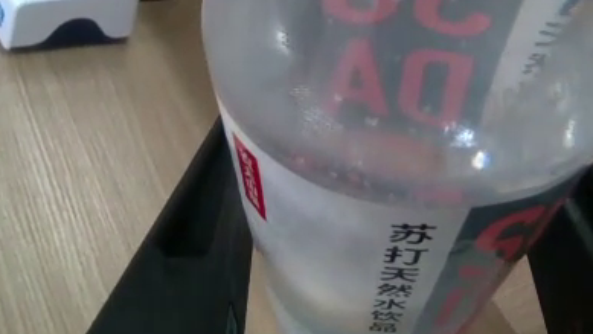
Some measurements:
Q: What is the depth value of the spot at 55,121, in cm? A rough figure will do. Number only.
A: 42
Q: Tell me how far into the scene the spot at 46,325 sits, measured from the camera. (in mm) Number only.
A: 332
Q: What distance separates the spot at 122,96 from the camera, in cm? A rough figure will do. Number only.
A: 46
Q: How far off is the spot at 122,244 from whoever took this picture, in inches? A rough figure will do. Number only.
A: 15
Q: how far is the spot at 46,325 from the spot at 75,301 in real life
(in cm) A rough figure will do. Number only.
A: 2
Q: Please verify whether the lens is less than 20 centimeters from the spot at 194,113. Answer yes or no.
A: No
